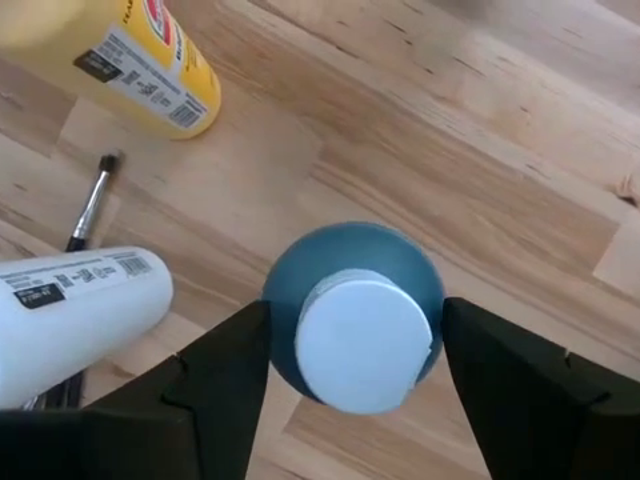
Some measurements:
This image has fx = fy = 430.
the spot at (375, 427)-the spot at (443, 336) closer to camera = the spot at (443, 336)
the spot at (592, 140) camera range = 9 inches
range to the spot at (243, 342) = 3 inches
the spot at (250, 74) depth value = 10 inches
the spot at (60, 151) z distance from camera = 10 inches
